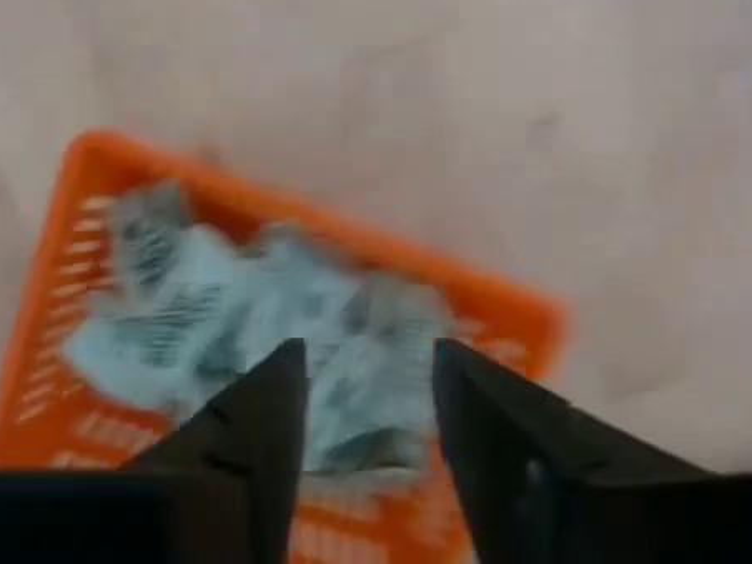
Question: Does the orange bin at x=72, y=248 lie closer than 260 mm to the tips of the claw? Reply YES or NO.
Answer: YES.

